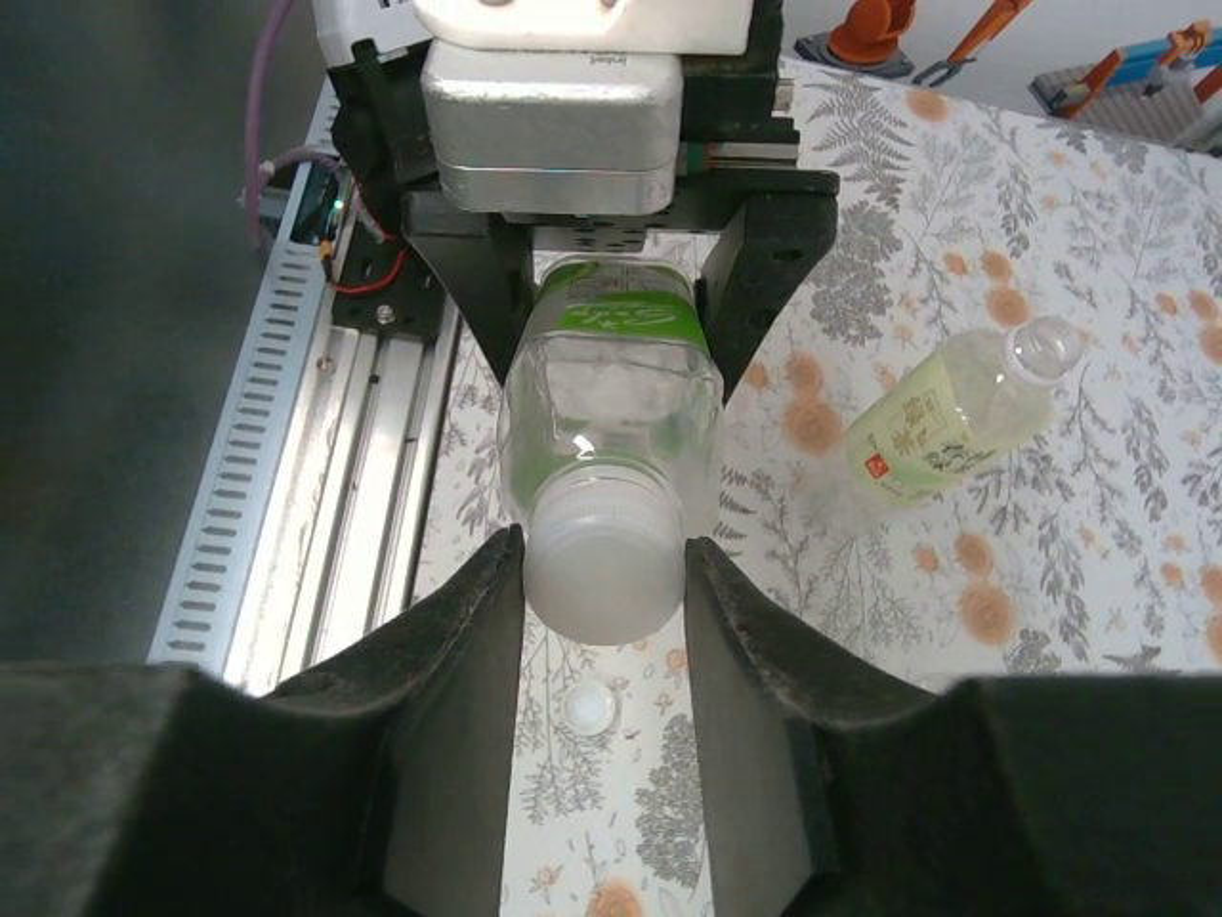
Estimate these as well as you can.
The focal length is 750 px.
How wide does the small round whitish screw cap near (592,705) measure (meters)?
That'd be about 0.031m.
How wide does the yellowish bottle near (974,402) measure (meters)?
That'd be about 0.061m.
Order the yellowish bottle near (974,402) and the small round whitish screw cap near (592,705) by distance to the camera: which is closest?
Pretty sure it's the yellowish bottle.
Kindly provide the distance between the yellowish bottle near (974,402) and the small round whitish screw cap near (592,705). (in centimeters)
approx 26.6cm
